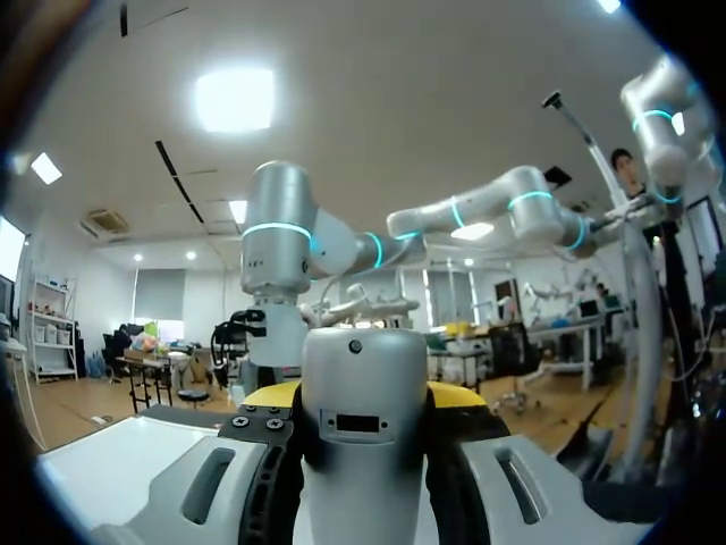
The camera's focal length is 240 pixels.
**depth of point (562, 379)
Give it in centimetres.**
220.5 centimetres

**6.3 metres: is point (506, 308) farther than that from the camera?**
no

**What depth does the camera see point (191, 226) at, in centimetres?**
291.8 centimetres

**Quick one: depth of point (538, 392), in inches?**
83.2 inches

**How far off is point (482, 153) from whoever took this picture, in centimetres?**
214.5 centimetres

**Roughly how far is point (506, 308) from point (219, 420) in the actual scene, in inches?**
214.1 inches

